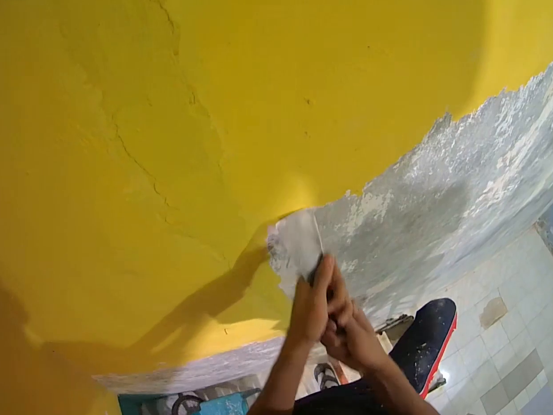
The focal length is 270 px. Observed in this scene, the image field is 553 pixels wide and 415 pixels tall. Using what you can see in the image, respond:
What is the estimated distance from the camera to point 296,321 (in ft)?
1.06

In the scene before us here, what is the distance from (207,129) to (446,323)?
2.444ft

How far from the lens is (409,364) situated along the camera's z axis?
53.1cm

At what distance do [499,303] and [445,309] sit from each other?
7.790 ft

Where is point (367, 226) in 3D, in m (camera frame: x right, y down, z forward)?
(0.148, 0.031, 0.428)

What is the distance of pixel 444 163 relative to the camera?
352mm

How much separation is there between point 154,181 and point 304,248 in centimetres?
18.8

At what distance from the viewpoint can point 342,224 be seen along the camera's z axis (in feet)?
1.28

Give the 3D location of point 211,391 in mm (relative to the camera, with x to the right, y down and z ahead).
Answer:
(-703, 1864, 2290)

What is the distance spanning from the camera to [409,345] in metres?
0.59

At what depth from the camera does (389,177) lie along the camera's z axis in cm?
33.3

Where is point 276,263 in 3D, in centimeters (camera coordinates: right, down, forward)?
(0.0, 8.7, 42.1)

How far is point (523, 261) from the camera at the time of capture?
6.737ft

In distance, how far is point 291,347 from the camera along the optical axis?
0.32 metres

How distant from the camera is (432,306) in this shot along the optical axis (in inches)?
25.82
